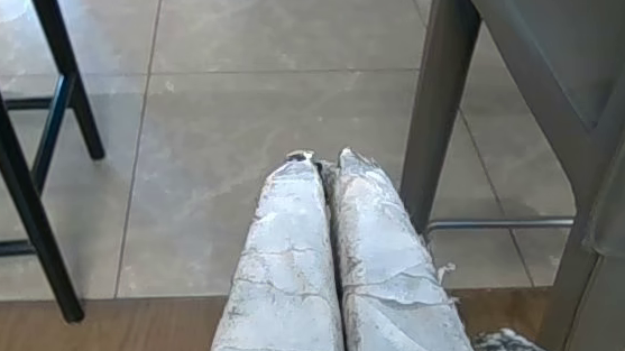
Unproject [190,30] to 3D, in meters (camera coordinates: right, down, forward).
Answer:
(-0.270, -0.313, 1.593)

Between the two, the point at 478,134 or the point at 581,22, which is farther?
the point at 478,134

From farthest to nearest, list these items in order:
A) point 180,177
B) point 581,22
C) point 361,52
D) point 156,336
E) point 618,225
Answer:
point 361,52
point 180,177
point 156,336
point 581,22
point 618,225

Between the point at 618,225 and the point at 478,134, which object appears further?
the point at 478,134

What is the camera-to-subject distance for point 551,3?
0.492m

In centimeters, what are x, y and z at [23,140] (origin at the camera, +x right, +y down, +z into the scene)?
(-51.6, -6.1, 126.4)

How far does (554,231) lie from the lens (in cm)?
115.0

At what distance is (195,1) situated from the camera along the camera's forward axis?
1.696 m

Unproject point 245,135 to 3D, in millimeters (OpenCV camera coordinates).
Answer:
(-124, -70, 1309)

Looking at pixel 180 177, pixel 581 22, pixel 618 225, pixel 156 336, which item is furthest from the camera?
pixel 180 177

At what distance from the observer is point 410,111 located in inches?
54.71

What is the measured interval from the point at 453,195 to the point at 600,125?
0.843m

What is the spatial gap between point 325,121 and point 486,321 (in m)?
0.502

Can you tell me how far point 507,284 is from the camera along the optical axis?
1059 mm

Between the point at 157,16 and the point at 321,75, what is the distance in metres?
0.433

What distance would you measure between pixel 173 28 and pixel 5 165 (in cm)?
84.5

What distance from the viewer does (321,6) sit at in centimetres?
170.6

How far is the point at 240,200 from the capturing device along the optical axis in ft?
3.852

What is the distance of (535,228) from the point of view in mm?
1085

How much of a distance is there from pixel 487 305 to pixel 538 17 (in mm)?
626

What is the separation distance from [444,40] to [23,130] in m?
0.861

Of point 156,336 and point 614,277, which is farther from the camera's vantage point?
point 156,336

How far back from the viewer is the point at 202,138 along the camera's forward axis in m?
1.291
